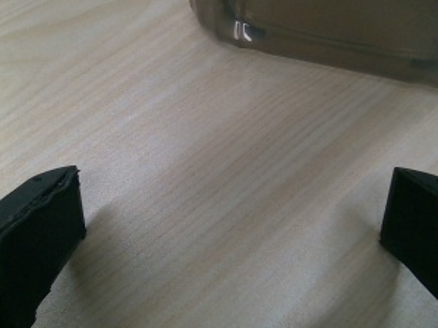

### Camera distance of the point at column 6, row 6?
14.0 centimeters

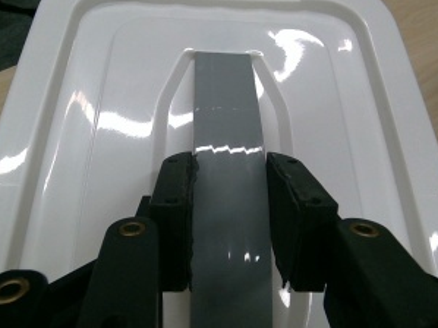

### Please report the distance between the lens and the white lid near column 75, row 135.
12.2 centimeters

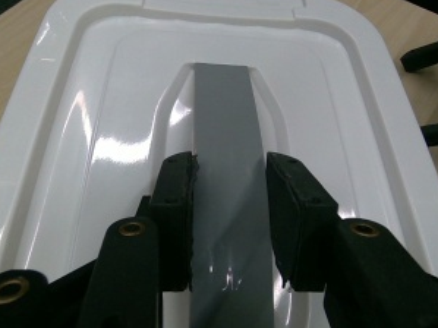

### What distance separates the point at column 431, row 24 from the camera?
39.4 centimeters

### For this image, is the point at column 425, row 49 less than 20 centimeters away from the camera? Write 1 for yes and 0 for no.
0

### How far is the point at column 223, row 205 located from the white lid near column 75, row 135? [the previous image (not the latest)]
6.7 centimeters

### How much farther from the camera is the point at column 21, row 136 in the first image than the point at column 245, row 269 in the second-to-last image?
2.3 centimeters

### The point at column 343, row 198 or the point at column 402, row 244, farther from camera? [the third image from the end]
the point at column 343, row 198

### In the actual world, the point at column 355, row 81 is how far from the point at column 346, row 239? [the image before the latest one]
10.1 centimeters

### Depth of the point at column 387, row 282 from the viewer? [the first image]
9.7 centimeters

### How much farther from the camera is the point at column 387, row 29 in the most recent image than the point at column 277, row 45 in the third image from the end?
25.1 centimeters

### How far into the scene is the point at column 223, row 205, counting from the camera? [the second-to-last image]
9.6 centimeters

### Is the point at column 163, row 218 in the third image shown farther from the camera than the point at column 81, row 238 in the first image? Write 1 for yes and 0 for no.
0

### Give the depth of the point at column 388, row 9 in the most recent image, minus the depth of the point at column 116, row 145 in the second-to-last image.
28.0 centimeters

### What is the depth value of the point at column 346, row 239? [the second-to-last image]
6.8 centimeters

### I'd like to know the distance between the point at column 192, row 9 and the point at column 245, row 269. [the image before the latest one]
13.3 centimeters

